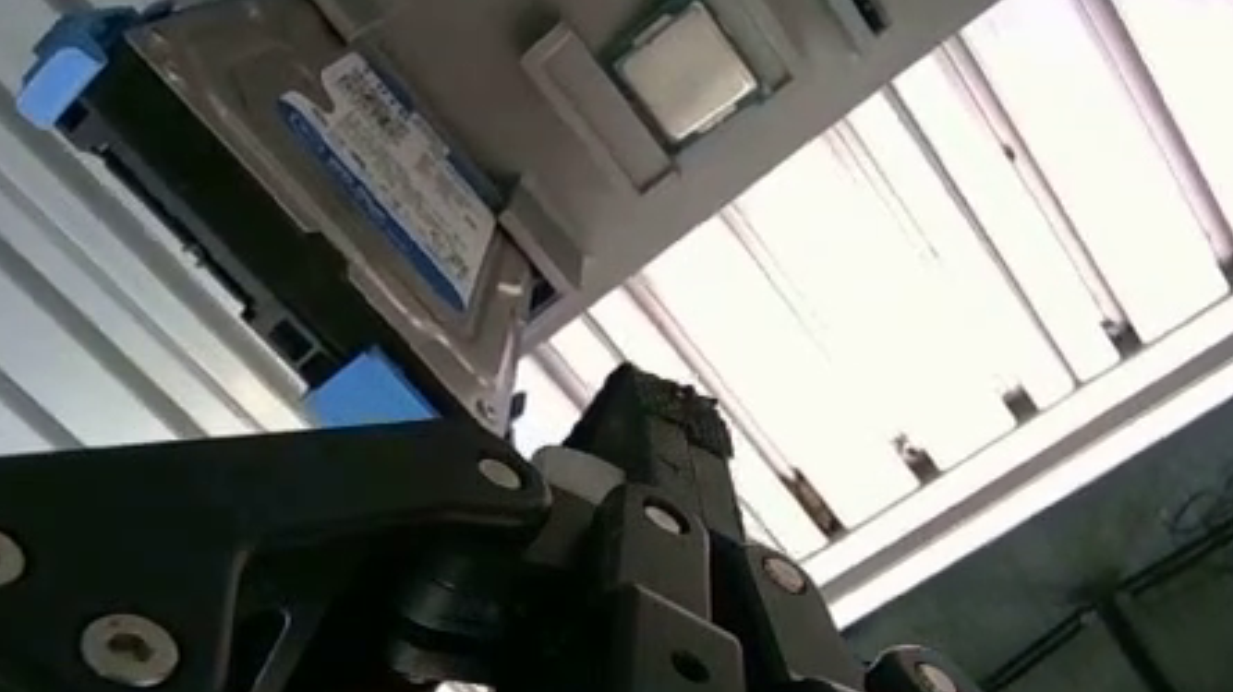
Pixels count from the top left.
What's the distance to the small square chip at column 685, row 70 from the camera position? 31.8 cm from the camera.
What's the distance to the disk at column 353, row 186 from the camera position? 23.5 cm from the camera.
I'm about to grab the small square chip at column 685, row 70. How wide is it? 3.1 cm or so.
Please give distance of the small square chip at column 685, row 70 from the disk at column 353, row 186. Close to 12.9 cm.
